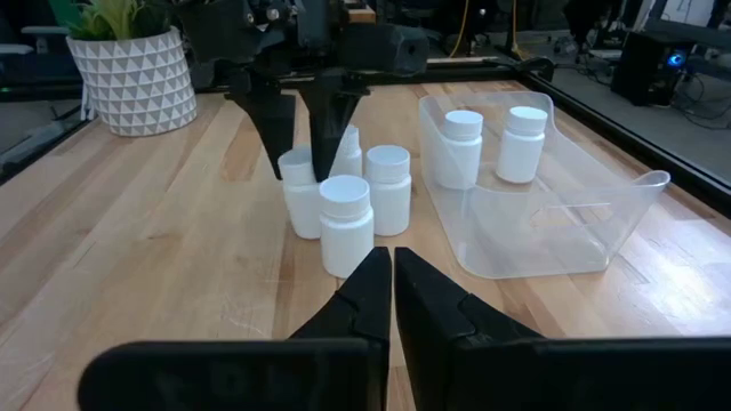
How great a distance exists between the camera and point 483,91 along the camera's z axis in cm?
67.3

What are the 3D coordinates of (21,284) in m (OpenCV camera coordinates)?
(-0.263, 0.062, 0.283)

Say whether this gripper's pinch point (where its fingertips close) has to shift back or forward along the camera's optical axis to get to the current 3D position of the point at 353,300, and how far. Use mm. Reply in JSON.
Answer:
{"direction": "back", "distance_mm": 37}

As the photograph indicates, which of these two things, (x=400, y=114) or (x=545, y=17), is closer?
(x=400, y=114)

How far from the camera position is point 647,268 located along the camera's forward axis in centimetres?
28.5

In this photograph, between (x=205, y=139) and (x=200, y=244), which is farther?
(x=205, y=139)

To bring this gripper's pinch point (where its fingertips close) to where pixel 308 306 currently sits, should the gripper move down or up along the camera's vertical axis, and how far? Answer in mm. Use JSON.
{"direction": "down", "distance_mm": 53}

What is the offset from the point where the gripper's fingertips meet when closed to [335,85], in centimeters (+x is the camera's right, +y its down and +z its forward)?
(-3.0, -10.0, 14.5)

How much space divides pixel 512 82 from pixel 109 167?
2.238ft

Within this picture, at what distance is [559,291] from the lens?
26.8 cm

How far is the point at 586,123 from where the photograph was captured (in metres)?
0.528

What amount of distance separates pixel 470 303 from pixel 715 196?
41.9 cm

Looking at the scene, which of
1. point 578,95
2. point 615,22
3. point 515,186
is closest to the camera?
point 515,186

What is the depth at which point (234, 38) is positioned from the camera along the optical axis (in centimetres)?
21.8

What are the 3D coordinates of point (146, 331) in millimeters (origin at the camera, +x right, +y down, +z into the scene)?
(-144, 84, 245)

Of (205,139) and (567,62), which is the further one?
(567,62)

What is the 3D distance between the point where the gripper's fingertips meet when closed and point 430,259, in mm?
199

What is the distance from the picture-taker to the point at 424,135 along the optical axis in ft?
1.213

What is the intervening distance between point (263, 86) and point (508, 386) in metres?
0.292

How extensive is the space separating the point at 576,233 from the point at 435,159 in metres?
0.131

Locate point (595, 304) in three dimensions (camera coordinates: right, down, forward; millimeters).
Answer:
(162, 70, 257)

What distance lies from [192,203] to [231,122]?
0.745ft

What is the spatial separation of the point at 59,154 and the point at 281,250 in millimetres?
378

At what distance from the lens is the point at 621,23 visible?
3624 mm

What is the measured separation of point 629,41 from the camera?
10.543 ft

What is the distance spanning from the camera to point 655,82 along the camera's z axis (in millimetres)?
3034

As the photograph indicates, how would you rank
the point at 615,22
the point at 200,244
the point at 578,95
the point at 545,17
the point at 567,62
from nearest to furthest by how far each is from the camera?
the point at 200,244 < the point at 578,95 < the point at 615,22 < the point at 567,62 < the point at 545,17
